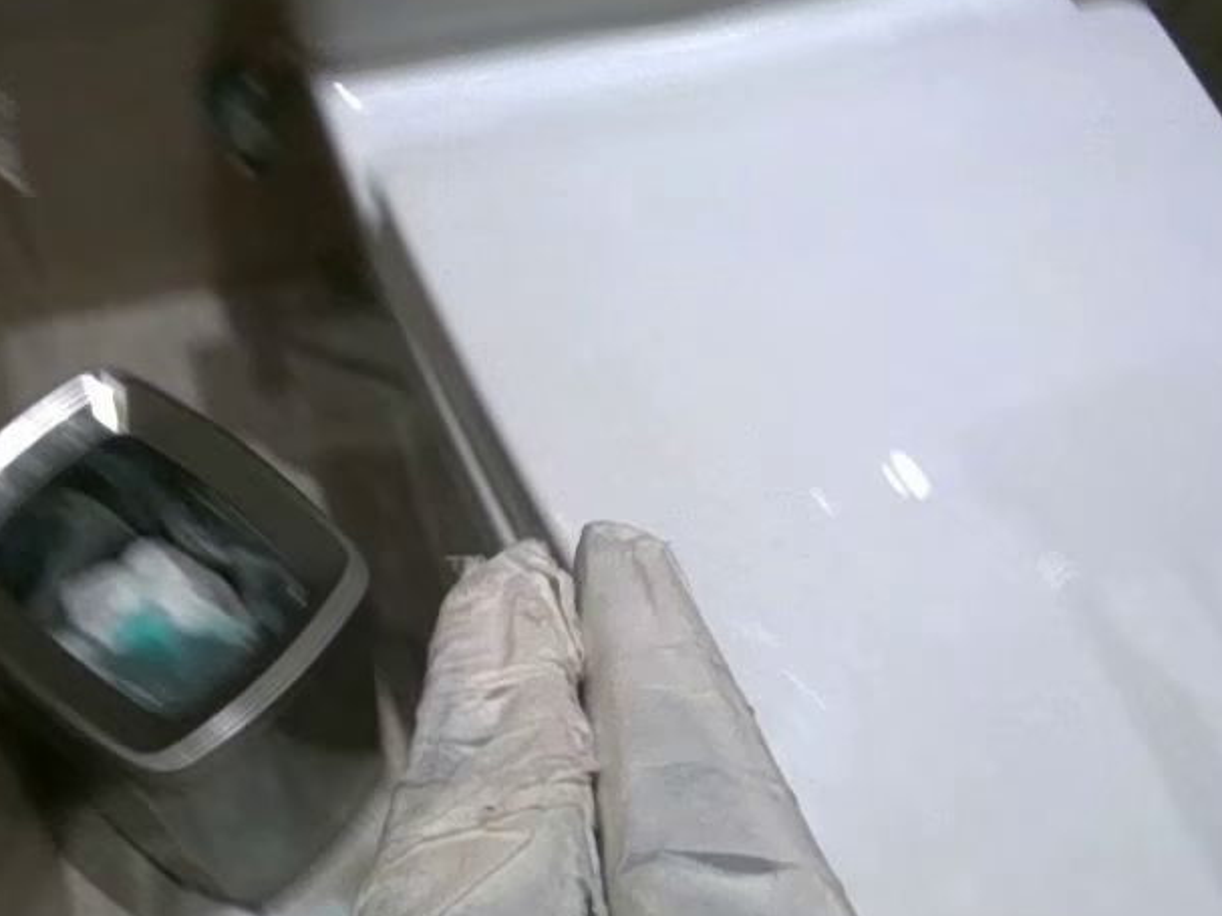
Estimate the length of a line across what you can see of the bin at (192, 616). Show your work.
Physical size ≈ 18.1 cm
Opposite edges: (48, 736), (321, 510)
Apparent size = √((321 − 48)² + (736 − 510)²) = 354 px
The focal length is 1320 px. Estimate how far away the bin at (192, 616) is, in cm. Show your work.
Distance = focal length × physical size / apparent size = 1320 × 18.1 / 354 = 67.5 cm
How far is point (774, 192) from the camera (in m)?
0.593
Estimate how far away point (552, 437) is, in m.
0.538
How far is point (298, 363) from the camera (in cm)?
108.5
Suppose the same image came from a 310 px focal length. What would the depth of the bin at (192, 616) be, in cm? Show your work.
Distance = focal length × physical size / apparent size = 310 × 18.1 / 354 = 15.9 cm
